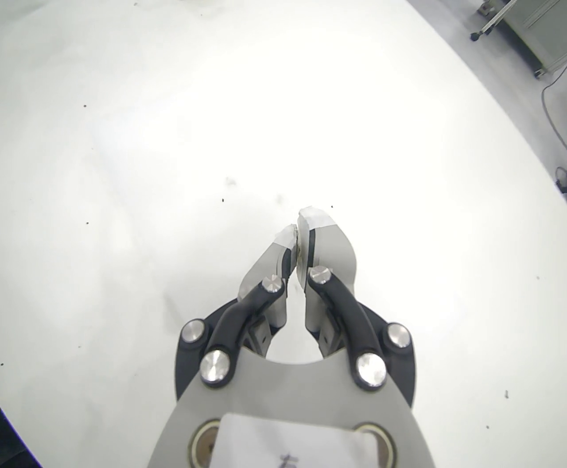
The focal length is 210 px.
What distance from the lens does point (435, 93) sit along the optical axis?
0.843ft

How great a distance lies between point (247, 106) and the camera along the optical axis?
19.0cm

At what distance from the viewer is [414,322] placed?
17.8cm

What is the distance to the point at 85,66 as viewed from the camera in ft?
0.543

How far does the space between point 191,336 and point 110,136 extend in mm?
176

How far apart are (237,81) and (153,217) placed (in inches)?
5.64

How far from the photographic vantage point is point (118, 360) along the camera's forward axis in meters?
0.125

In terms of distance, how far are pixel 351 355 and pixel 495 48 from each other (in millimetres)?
3087

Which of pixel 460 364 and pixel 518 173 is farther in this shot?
pixel 518 173

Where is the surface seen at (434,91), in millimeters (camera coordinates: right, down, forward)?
(175, -157, 258)

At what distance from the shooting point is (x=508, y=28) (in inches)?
83.39

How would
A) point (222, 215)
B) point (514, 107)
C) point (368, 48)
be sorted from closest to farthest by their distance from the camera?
point (222, 215), point (368, 48), point (514, 107)

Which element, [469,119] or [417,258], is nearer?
[417,258]

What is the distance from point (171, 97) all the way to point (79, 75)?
8.3 centimetres

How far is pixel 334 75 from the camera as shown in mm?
224

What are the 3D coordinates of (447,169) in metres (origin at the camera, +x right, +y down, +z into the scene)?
(0.168, -0.054, 0.230)

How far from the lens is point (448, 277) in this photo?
197 mm

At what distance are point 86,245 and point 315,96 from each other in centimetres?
23.0

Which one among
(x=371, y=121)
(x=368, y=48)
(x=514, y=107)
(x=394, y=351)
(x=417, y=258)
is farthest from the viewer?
(x=514, y=107)

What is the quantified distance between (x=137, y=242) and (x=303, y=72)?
21.7cm

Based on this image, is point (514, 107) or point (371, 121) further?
point (514, 107)

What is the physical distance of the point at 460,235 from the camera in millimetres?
213

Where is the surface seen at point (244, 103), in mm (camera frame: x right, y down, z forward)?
(-42, -104, 190)
